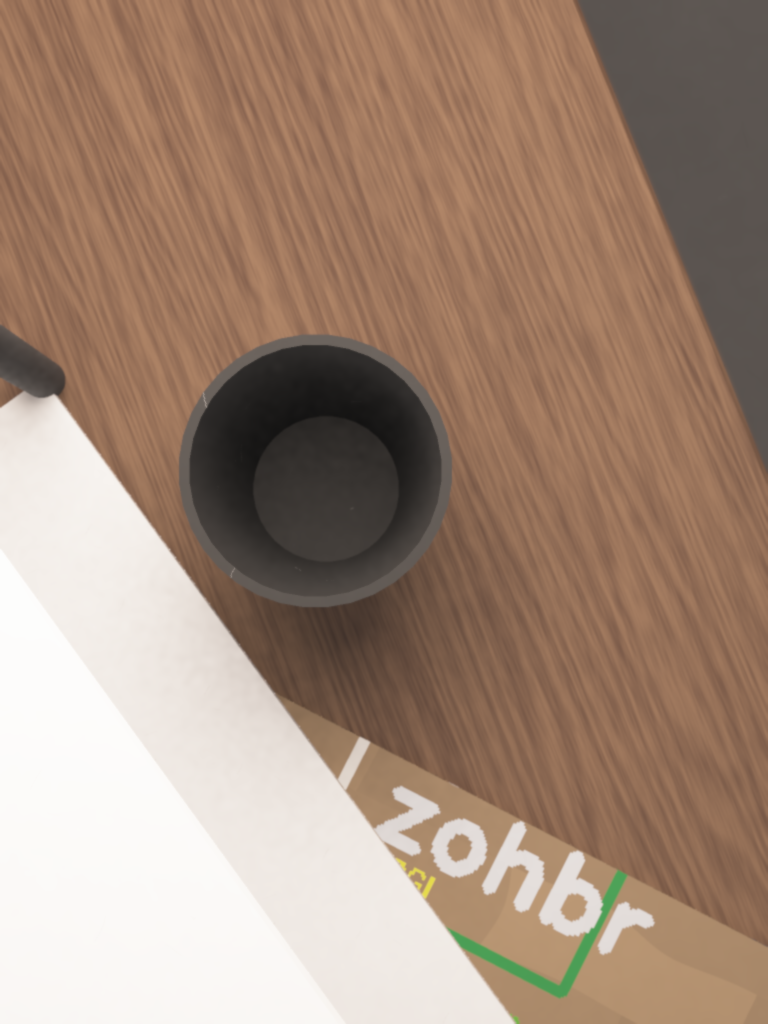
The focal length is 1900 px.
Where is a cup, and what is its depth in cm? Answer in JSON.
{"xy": [315, 470], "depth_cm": 62.8}
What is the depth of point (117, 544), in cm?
62.2
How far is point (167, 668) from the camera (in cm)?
62.0
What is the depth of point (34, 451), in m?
0.62
